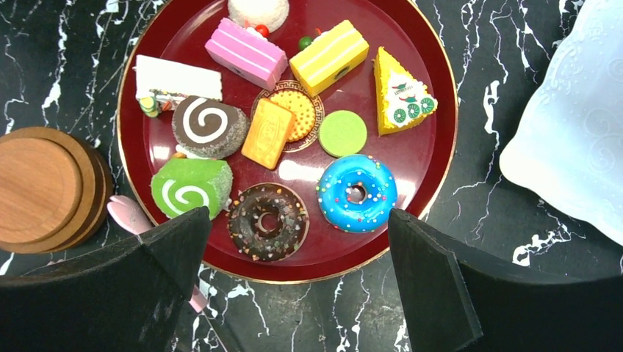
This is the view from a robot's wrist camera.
Input: Suppose a camera move to centre the red plate near (x=413, y=150) is too small. Which side of centre will the red plate near (x=413, y=150) still be on, left or right?
Output: Right.
Input: After a vertical flip (top swapped with bottom), which half of the image would the part of the red plate near (x=413, y=150) be in, left or right?
Output: Right.
